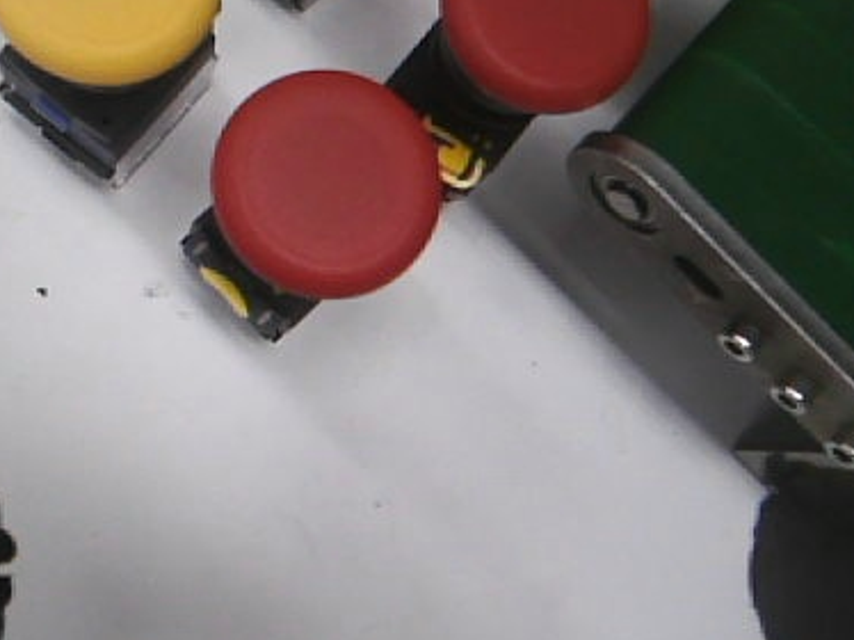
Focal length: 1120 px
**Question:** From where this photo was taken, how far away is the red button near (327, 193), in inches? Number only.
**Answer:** 7.2

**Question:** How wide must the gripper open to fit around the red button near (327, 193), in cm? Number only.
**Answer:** 3.7

